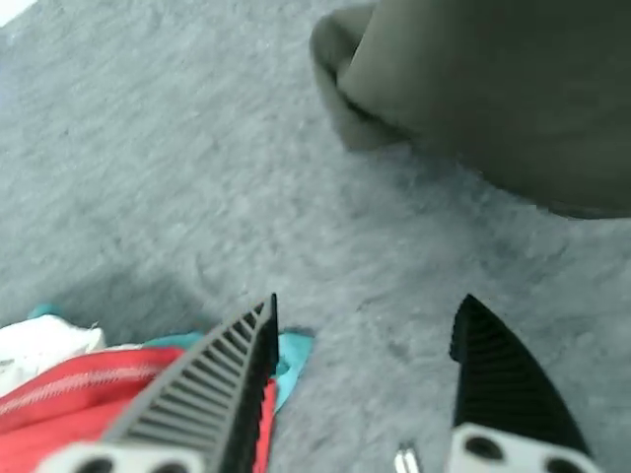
In this image, is the red shirt at (80, 394) over 100 mm away from the camera? Answer: yes
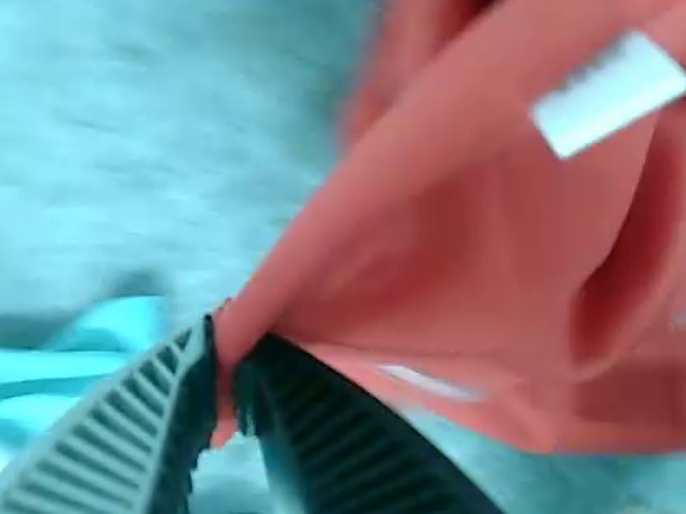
In this image, is the red shirt at (540, 240) over 300 mm away from the camera? Answer: no
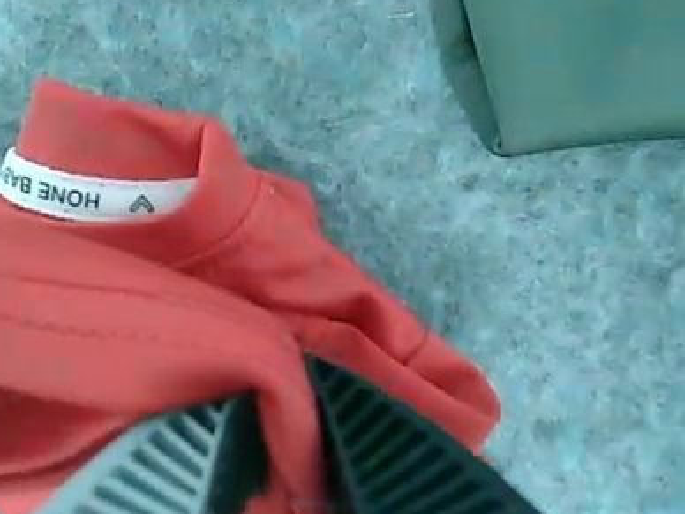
In this image, is the surface at (283, 438) over 60 mm away from the camera? Answer: yes
